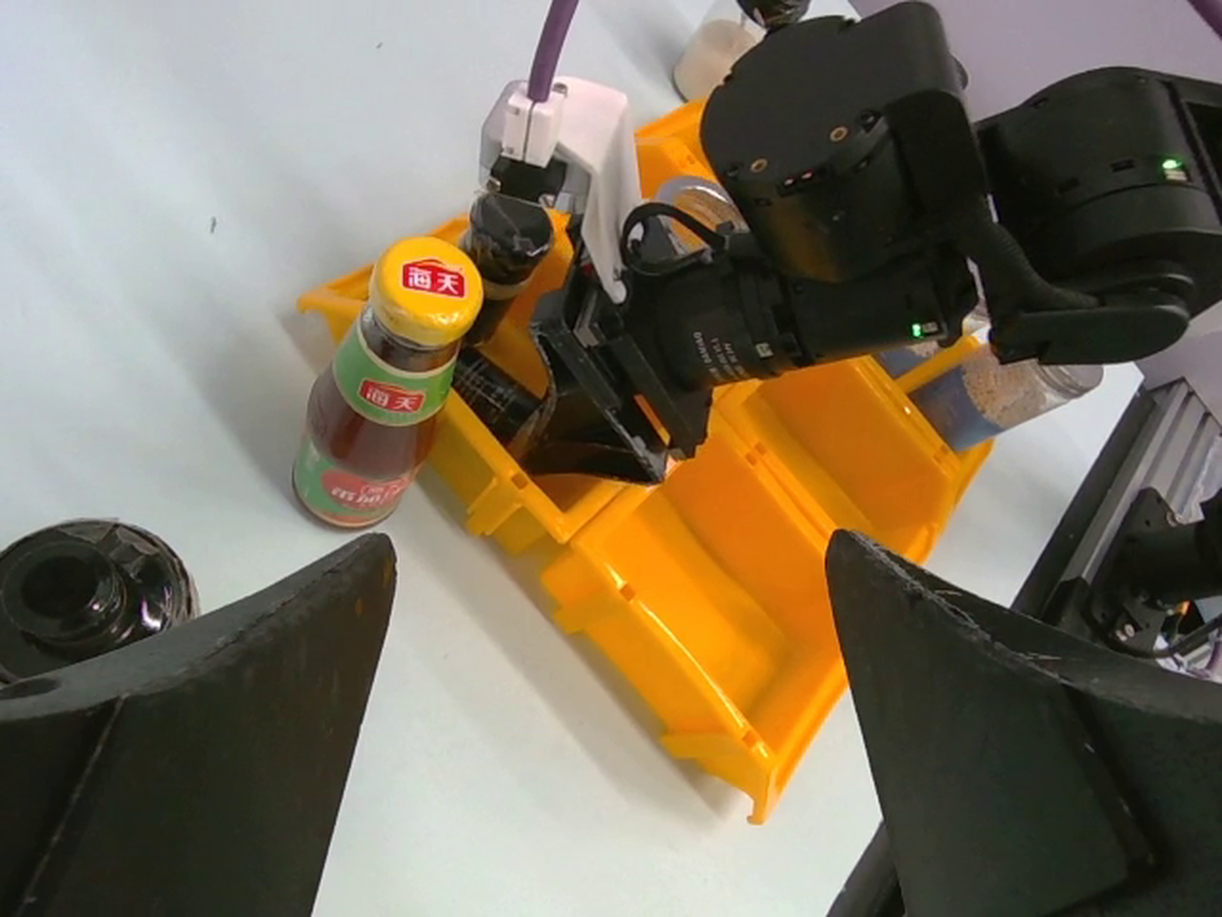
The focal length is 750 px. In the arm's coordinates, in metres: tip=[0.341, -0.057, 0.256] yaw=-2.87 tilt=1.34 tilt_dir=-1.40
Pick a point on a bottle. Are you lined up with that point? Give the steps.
Bottle: at (379, 396)
Spot straight below the gripper: (399, 702)
Offset right in the image ≈ -0.040 m
Offset up in the image ≈ 0.084 m
Image right, in the arm's axes = (cos(yaw), sin(yaw)) = (cos(-2.87), sin(-2.87)) = (-0.963, -0.268)
Image up, in the arm's axes = (-sin(yaw), cos(yaw)) = (0.268, -0.963)
Move = offset right · image right + offset up · image up = -0.040 · (-0.963, -0.268) + 0.084 · (0.268, -0.963) = (0.061, -0.070) m
Target = tip + move = (0.341, -0.057) + (0.061, -0.070) = (0.402, -0.127) m
Distance to move = √(0.061² + (-0.070)²) = 0.093 m
Lined up (within 0.02 m)? 0.093 ≥ 0.02, so no
